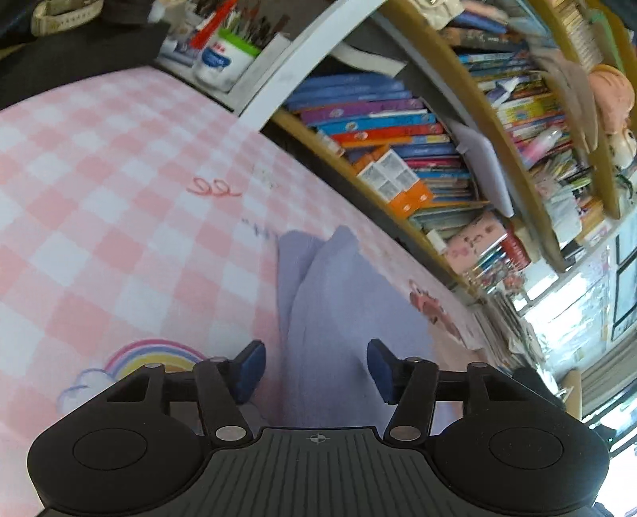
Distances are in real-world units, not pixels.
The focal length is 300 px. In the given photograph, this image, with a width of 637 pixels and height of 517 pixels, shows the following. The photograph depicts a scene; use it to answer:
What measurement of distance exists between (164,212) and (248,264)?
2.85 inches

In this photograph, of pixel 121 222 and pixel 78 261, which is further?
pixel 121 222

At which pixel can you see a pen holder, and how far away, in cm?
[227,52], 37.2 cm

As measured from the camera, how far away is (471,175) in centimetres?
58.1

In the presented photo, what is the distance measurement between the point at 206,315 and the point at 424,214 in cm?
59.5

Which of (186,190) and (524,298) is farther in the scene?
(524,298)

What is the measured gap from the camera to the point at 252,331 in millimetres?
176

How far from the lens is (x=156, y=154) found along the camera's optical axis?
0.210m

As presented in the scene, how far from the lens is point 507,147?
0.480 meters

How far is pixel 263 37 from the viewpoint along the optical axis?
0.462 metres

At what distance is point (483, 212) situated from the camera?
63.3 centimetres

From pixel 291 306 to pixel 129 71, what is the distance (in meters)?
0.369

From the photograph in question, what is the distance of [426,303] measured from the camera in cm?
47.1

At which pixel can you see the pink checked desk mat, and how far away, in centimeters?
[100,206], 14.1 centimeters

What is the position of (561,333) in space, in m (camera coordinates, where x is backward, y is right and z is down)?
(-1.572, 1.734, 0.421)

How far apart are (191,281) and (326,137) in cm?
42.8

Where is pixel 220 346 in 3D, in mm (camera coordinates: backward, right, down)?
(-153, -53, 39)

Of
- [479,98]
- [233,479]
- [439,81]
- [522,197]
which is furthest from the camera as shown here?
[522,197]

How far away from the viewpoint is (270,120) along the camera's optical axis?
18.22 inches
